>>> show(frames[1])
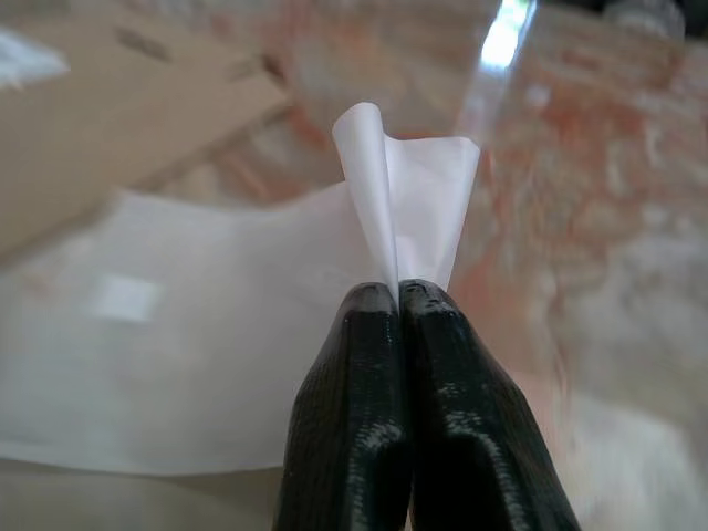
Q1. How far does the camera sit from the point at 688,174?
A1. 0.265 meters.

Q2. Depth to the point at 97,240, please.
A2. 0.148 meters.

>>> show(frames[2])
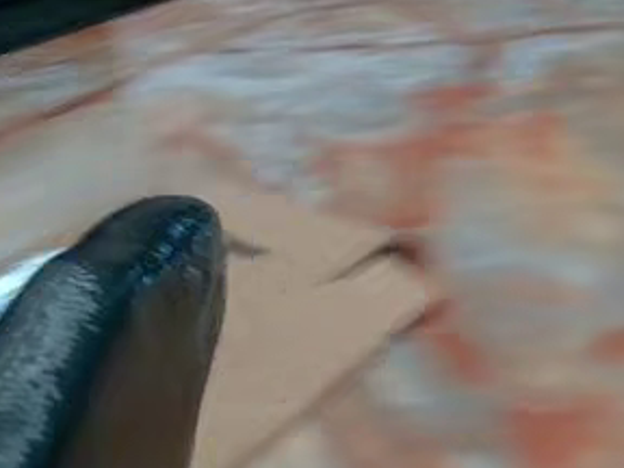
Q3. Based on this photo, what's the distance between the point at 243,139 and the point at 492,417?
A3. 0.256 meters.

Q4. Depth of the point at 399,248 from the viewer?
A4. 0.354 meters.

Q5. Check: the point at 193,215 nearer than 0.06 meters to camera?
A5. Nope.

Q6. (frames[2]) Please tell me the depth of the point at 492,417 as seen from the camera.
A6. 0.258 meters.

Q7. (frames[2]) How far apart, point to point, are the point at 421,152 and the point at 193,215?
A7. 0.353 meters.

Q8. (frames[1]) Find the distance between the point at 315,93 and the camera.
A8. 0.261 meters.

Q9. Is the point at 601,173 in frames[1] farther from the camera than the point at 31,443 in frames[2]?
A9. Yep.

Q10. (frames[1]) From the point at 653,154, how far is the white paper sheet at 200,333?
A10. 0.289 meters.

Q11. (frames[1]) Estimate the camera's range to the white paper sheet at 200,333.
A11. 0.126 meters.

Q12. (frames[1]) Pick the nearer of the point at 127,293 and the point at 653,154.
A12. The point at 127,293.

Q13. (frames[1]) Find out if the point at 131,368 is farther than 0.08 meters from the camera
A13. Yep.

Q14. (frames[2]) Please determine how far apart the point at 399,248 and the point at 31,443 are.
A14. 0.299 meters.

